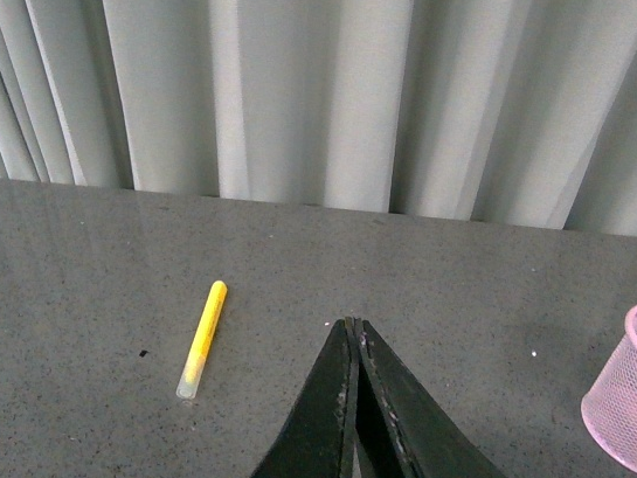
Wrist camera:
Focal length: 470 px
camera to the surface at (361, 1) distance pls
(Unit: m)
Around 0.493 meters
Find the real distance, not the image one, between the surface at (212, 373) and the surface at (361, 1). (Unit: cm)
Around 40.2 centimeters
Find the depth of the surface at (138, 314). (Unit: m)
Around 0.435 meters
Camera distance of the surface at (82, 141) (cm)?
Around 60.7 centimeters
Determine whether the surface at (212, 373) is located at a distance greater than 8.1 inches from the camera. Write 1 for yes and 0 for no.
1
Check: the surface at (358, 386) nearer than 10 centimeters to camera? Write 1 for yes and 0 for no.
1
